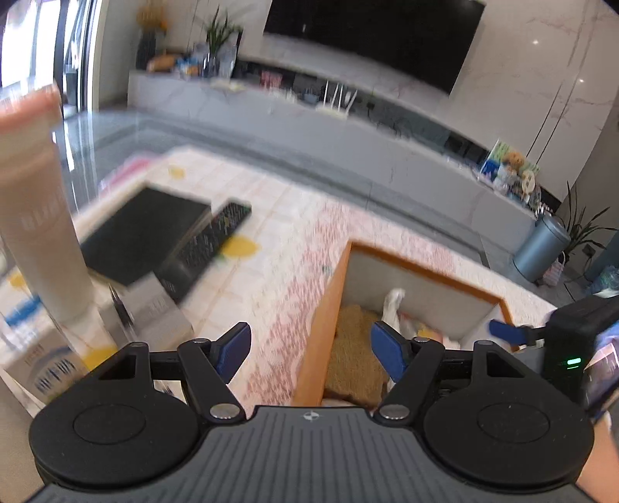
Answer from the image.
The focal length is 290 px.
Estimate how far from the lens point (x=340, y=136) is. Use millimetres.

1503 mm

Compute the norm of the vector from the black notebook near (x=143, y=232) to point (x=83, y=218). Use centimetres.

11 cm

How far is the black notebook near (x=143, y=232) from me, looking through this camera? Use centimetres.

34 cm

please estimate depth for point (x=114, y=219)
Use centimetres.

34 cm

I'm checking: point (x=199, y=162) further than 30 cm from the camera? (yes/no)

yes

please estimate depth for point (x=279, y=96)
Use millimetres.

1476 mm

